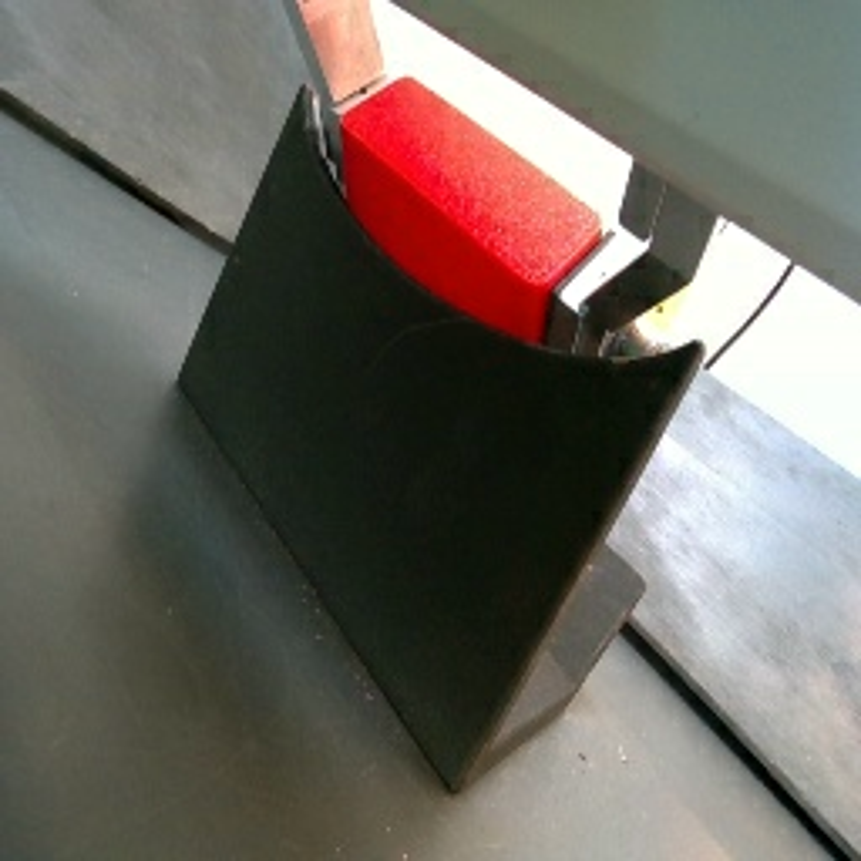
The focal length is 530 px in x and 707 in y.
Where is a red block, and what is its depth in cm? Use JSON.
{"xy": [459, 210], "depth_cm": 11.2}
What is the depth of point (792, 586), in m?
0.31
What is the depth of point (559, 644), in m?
0.17
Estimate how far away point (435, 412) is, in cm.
11.2
